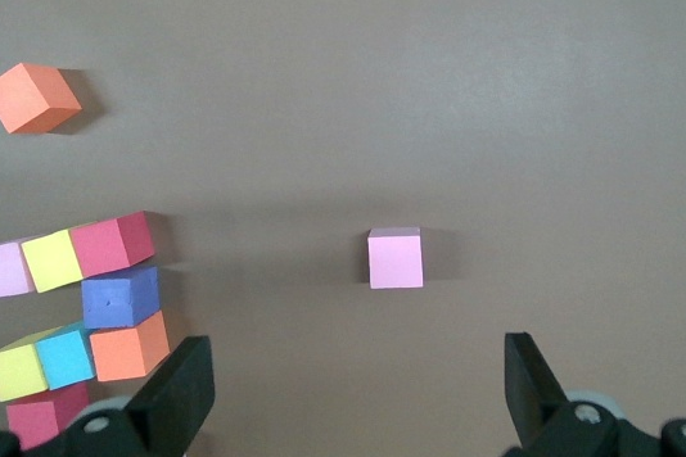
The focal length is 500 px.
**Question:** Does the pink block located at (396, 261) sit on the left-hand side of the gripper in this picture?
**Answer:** Nope

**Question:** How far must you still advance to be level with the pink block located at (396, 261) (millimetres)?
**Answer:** 391 mm

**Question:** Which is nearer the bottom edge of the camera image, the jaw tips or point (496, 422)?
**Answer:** Point (496, 422)

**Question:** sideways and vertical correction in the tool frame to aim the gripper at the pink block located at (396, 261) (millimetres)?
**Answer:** 19 mm right / 99 mm down

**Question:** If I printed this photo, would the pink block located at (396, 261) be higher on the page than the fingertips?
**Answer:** Yep

